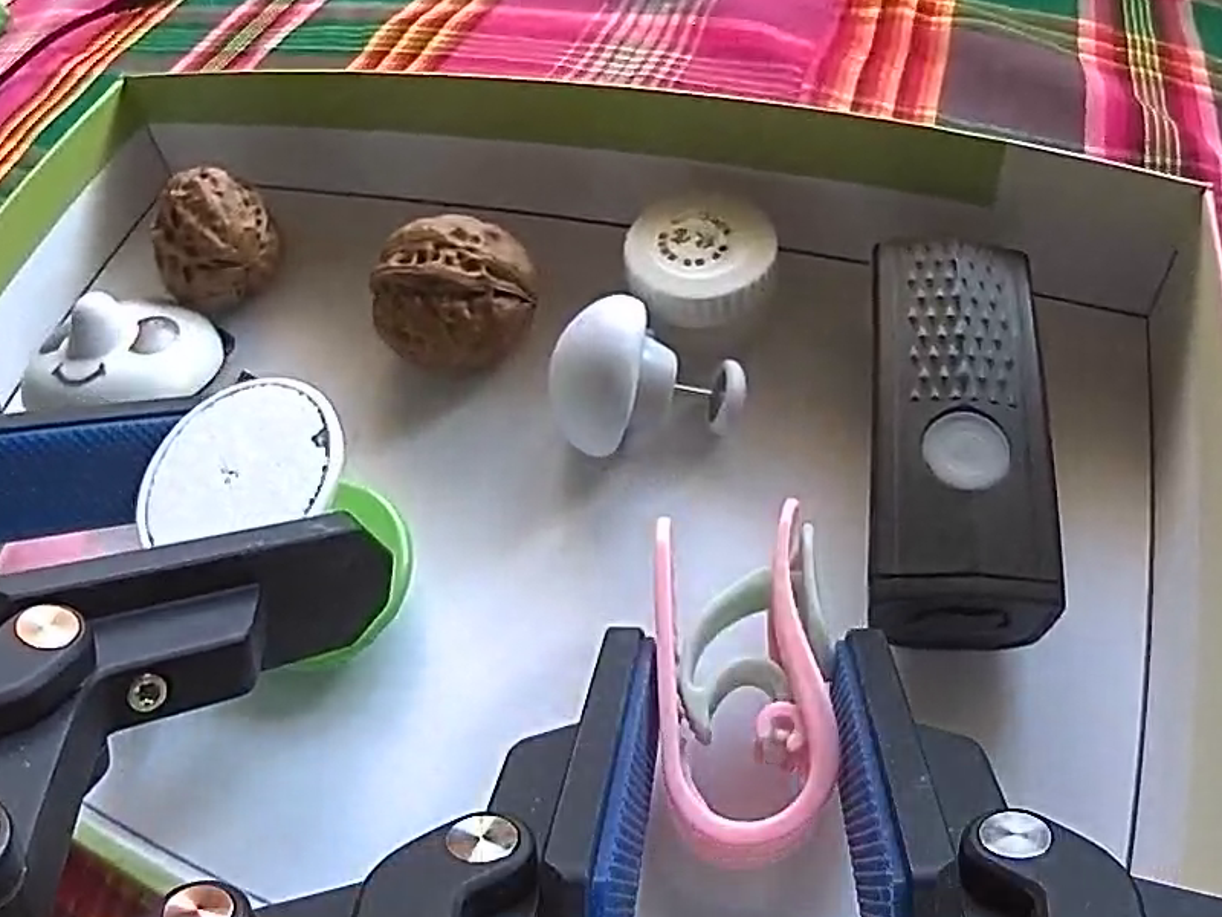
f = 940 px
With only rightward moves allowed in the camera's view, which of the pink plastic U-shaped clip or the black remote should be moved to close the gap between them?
the pink plastic U-shaped clip

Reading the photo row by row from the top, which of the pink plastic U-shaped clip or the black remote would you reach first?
the black remote

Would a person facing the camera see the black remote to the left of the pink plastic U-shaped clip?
yes

